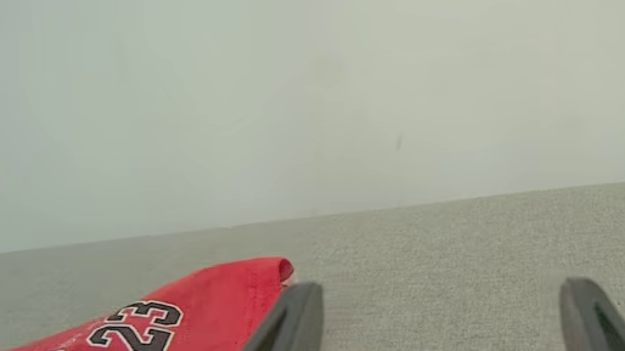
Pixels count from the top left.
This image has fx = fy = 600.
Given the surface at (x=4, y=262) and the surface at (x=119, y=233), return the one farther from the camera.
surface at (x=119, y=233)

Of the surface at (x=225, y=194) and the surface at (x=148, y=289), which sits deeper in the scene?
surface at (x=225, y=194)

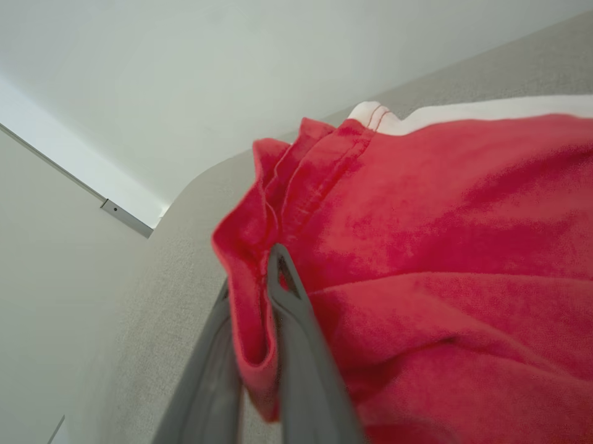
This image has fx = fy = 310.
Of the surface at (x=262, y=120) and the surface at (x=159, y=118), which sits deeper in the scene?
surface at (x=159, y=118)

